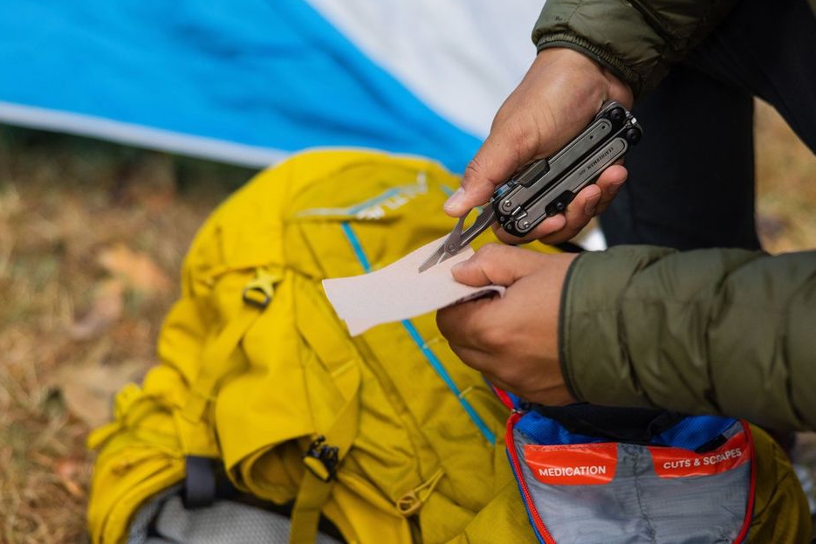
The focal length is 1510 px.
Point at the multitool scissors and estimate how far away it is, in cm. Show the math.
Position in the image: (547, 182)
Endpoints: (420, 269), (635, 118)
Size in pixels = √((635 - 420)² + (269 - 118)²) = 263 px
Real size ≈ 18.1 cm
Distance = focal length × real size / size in pixels = 1510 × 18.1 / 263 = 103.9 cm
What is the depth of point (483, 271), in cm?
93.5
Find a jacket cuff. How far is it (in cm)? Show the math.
Position in the image: (593, 55)
Endpoints: (544, 34), (641, 83)
Size in pixels = √((641 - 544)² + (83 - 34)²) = 109 px
Real size ≈ 7.9 cm
Distance = focal length × real size / size in pixels = 1510 × 7.9 / 109 = 109.4 cm
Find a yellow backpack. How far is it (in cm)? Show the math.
Position in the image: (329, 382)
Endpoints: (167, 319), (795, 533)
Size in pixels = √((795 - 167)² + (533 - 319)²) = 663 px
Real size ≈ 51.0 cm
Distance = focal length × real size / size in pixels = 1510 × 51.0 / 663 = 116.2 cm
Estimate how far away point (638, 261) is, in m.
0.912
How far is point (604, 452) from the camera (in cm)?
100.9
